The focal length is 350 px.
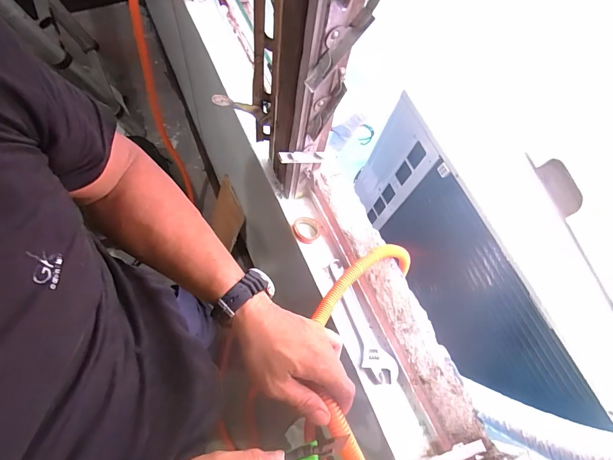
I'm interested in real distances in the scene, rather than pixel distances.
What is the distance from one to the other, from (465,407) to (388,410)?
0.126 meters

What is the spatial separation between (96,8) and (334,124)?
5.187 ft

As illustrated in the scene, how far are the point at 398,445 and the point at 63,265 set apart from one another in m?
0.469

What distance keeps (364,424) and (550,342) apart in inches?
15.19

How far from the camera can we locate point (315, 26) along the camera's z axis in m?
0.311

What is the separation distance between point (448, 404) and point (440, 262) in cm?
42.6

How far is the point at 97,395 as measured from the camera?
0.279 m

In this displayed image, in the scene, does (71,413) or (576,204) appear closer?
(71,413)

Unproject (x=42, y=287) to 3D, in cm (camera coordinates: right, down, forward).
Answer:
(-15.2, 3.3, 20.2)

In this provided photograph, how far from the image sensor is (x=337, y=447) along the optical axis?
1.096 ft

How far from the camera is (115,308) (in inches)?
12.60

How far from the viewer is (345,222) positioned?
0.625 m

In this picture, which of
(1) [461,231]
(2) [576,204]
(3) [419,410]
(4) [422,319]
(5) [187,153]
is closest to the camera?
(3) [419,410]

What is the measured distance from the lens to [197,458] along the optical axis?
12.63 inches

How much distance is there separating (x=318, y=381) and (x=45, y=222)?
0.881 feet

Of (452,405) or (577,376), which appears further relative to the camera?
(577,376)

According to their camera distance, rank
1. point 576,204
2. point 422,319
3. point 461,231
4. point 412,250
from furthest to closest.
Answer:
point 412,250 → point 461,231 → point 576,204 → point 422,319

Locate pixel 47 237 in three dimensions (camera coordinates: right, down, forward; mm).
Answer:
(-154, 5, 209)

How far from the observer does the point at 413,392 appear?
51.5cm

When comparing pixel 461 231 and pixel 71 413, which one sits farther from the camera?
pixel 461 231

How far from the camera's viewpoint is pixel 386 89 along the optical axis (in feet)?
2.895

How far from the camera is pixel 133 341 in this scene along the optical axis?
32.2 cm

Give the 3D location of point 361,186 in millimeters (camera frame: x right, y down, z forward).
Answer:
(177, -139, 1120)
